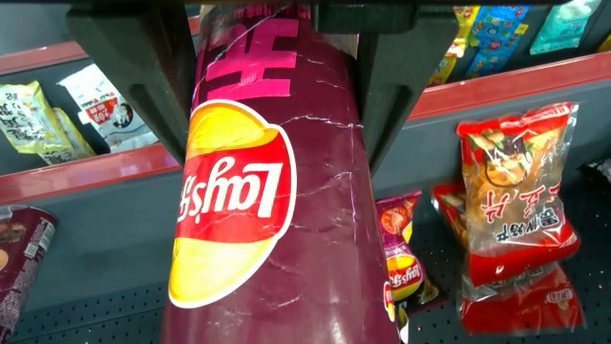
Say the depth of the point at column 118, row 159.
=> ~37.3 cm
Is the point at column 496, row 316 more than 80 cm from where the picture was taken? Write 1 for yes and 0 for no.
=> 0
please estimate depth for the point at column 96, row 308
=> ~59.3 cm
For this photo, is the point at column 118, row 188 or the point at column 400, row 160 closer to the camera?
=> the point at column 118, row 188
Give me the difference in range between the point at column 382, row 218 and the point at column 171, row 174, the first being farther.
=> ~11.9 cm
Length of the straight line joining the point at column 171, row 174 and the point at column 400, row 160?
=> ~31.0 cm
